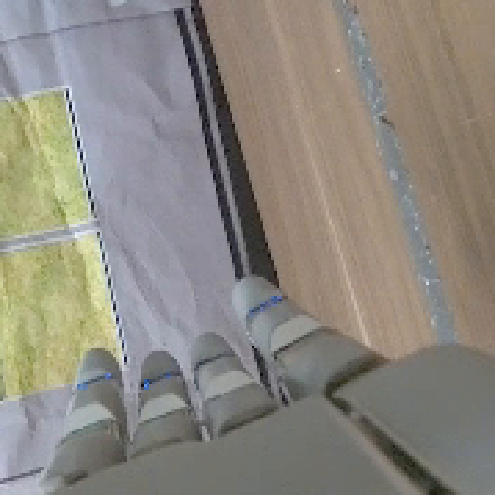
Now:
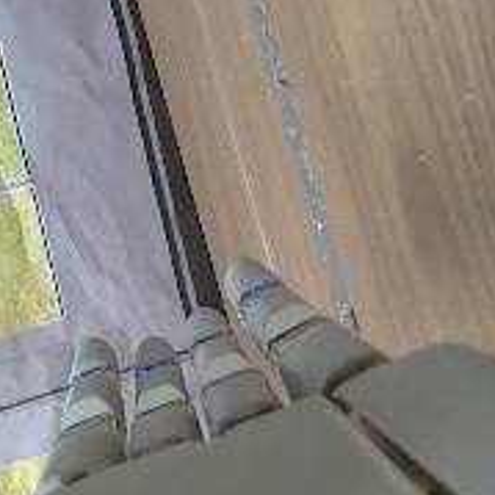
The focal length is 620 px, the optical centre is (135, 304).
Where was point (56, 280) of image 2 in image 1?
[120, 327]
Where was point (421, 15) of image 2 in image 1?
out of view
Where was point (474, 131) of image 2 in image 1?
out of view
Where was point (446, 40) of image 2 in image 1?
out of view
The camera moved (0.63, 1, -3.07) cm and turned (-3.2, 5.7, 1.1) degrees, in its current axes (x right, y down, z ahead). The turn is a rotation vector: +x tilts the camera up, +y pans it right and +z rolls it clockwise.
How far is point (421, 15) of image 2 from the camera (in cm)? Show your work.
In image 1: out of view, so can't triangulate
Estimated depth ≈ 18.9 cm
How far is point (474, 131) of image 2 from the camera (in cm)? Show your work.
In image 1: out of view, so can't triangulate
Estimated depth ≈ 18.1 cm
